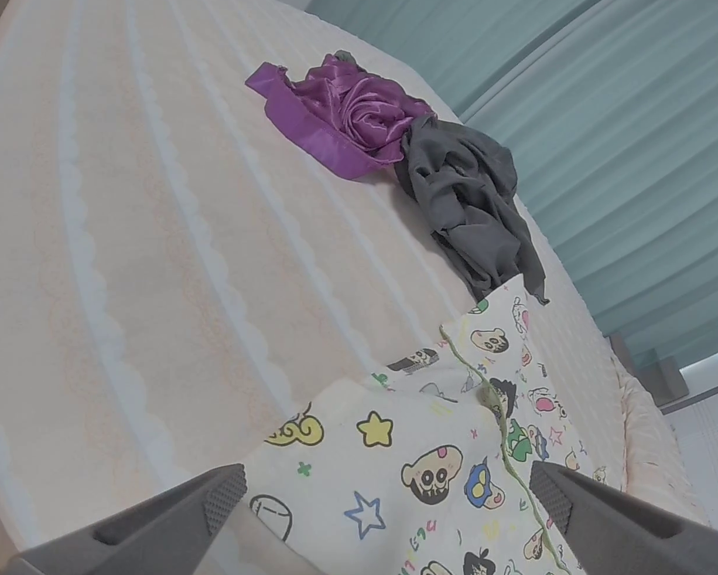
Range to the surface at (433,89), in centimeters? About 151.2 cm.
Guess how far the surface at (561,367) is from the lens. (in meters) 0.487 m, roughly.
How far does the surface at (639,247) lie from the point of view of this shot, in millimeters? Its depth is about 1077 mm.
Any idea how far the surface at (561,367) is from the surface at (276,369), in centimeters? Roughly 54.4 cm.
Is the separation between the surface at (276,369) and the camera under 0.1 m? Nope
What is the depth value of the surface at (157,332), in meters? The surface at (157,332) sits about 0.146 m away.
